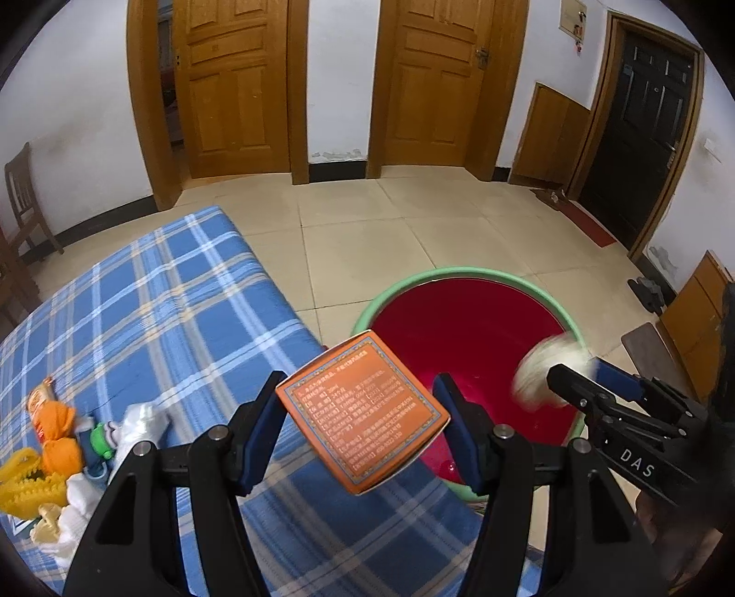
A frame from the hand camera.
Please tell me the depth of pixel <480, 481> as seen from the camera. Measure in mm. Depth: 58 mm.
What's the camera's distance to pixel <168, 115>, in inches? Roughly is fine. Pixel <168, 115> sits about 51 in away.
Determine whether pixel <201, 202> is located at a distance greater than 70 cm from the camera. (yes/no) Yes
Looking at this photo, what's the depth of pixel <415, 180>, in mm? The camera is 1672 mm from pixel <415, 180>.
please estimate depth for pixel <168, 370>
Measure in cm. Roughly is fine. Looks like 17 cm.
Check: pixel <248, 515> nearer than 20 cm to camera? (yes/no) Yes
